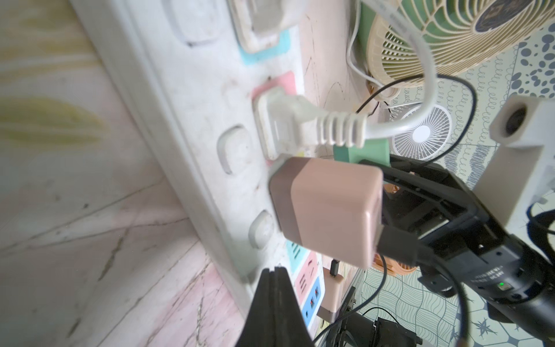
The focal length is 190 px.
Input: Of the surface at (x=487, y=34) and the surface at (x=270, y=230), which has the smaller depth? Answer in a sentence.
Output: Looking at the surface at (x=487, y=34) and the surface at (x=270, y=230), the camera sits closer to the surface at (x=270, y=230).
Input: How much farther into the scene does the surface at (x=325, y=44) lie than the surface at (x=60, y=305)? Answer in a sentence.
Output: The difference in camera distance, the surface at (x=325, y=44) minus the surface at (x=60, y=305), is 10.2cm.
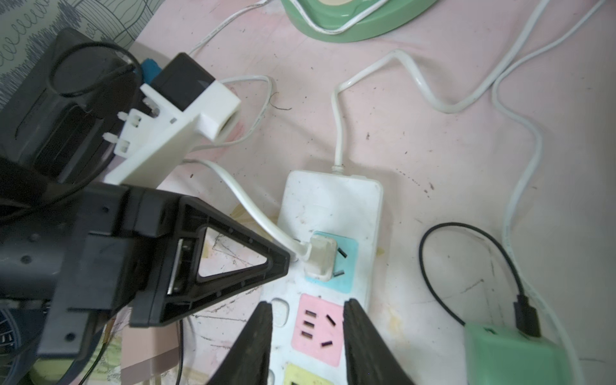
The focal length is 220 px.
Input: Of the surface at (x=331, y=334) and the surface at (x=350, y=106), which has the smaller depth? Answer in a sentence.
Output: Looking at the surface at (x=331, y=334) and the surface at (x=350, y=106), the camera sits closer to the surface at (x=331, y=334).
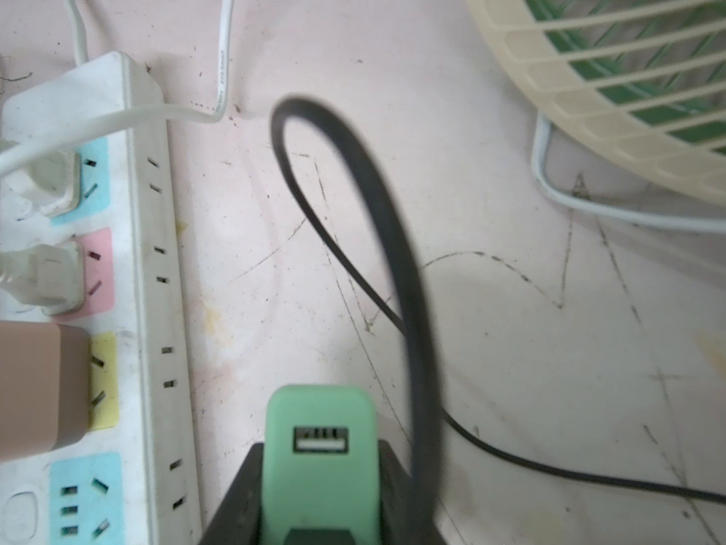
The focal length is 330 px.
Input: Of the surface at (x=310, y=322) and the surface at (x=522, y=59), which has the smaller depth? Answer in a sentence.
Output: Looking at the surface at (x=310, y=322) and the surface at (x=522, y=59), the camera sits closer to the surface at (x=522, y=59).
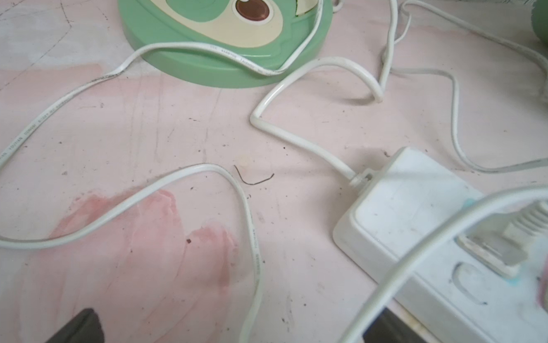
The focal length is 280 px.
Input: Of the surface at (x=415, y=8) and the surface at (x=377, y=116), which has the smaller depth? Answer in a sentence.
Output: Looking at the surface at (x=415, y=8) and the surface at (x=377, y=116), the camera sits closer to the surface at (x=377, y=116).
